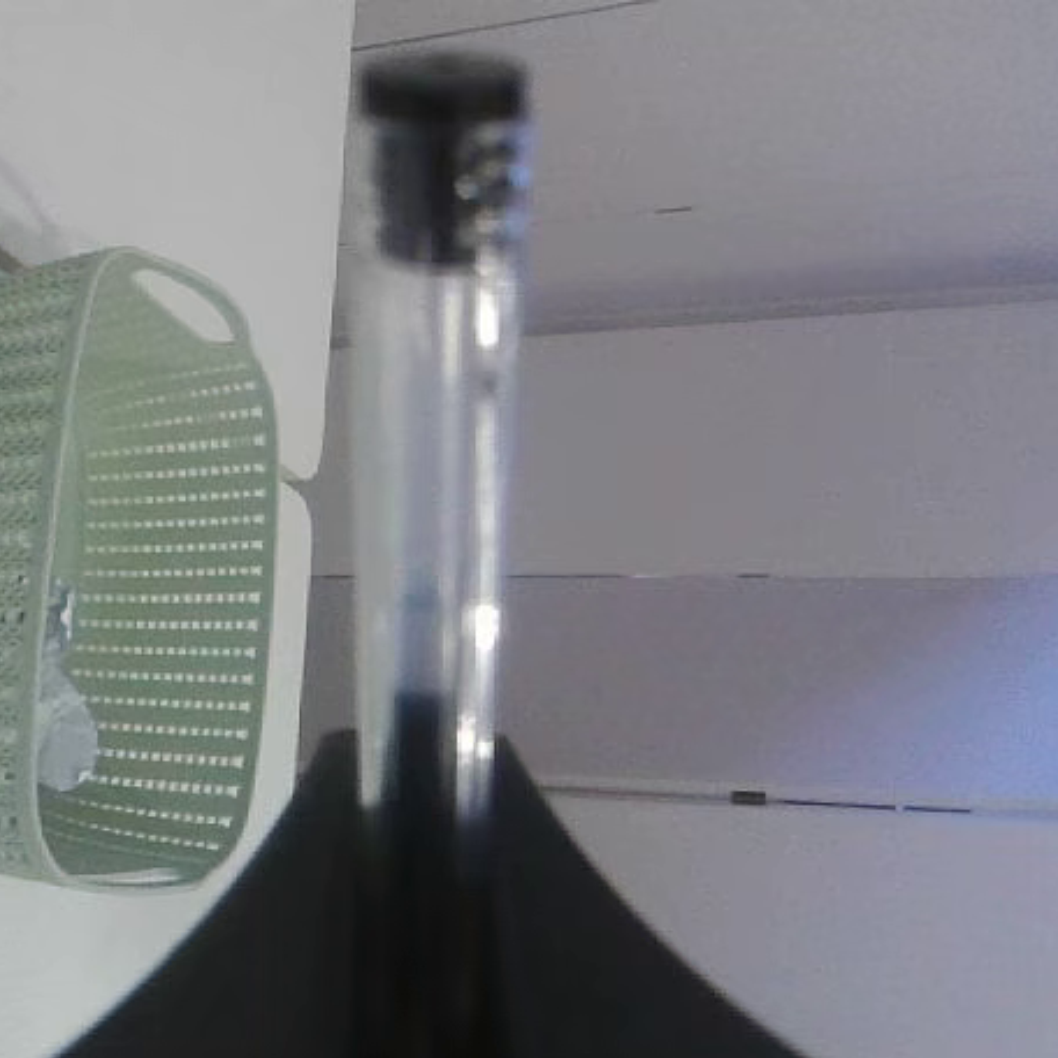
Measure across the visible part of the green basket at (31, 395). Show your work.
Actual span ≈ 18.7 cm
Edge pixels: (20, 872), (79, 258)
Apparent span = √((79 - 20)² + (872 - 258)²) = 617 px
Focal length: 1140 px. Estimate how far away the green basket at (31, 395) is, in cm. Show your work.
Depth = focal length · actual span / apparent span = 1140 · 18.7 / 617 = 34.6 cm
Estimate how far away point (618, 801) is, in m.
1.566
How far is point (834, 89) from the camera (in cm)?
125.7
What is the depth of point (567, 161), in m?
1.421
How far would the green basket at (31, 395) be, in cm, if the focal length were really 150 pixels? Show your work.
Depth = focal length · actual span / apparent span = 150 · 18.7 / 617 = 4.5 cm
